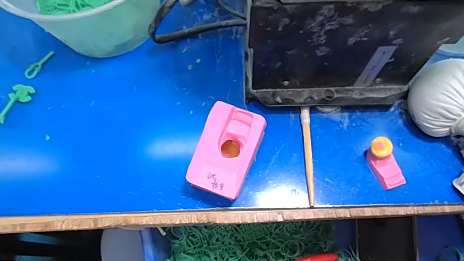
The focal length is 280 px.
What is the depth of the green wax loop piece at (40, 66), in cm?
30.9
